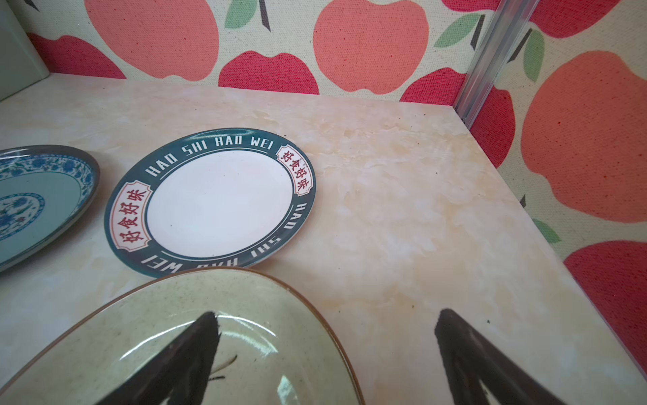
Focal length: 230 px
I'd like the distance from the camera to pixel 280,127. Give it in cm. About 32.0 cm
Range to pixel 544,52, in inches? About 11.7 in
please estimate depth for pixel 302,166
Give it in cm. About 24.7 cm
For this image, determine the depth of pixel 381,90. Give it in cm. About 42.1 cm
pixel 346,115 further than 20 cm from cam Yes
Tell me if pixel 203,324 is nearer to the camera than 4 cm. No
